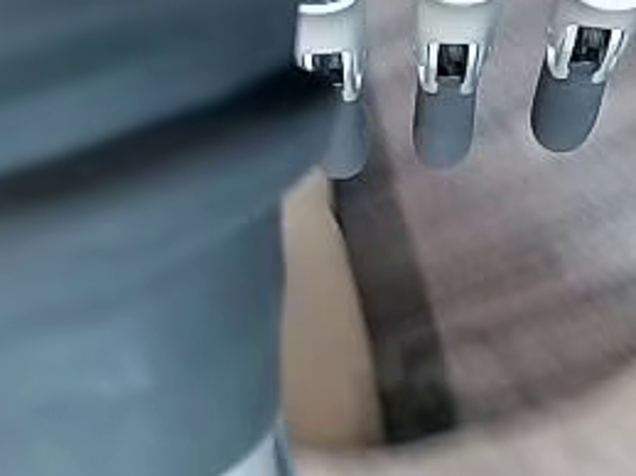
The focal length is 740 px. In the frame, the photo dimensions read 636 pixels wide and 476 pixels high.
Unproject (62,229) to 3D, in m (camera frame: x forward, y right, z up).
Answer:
(0.054, -0.018, 0.001)

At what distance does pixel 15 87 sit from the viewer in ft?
0.16

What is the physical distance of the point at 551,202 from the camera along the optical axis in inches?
21.66

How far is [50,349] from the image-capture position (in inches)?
2.26

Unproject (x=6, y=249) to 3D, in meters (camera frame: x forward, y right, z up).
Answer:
(0.053, -0.021, -0.001)

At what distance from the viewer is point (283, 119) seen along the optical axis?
0.06 meters

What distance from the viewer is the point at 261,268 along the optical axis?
0.07 metres

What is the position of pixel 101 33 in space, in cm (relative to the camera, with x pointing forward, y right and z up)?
(5.0, -1.4, 1.4)

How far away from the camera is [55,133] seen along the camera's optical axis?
2.07 inches

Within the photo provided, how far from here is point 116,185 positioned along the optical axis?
55 millimetres

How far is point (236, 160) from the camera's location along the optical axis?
6.0cm

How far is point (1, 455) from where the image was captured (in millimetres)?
62
